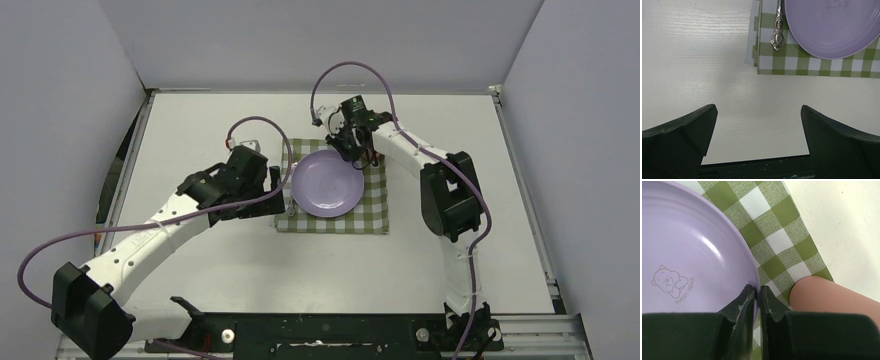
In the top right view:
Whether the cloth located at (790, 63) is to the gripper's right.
Yep.

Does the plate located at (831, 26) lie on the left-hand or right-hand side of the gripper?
Right.

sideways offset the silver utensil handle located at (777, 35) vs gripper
Right: 3.0 cm.

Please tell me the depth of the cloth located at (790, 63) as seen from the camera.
~28.3 cm.

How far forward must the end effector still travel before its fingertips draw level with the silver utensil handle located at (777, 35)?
~16.1 cm.

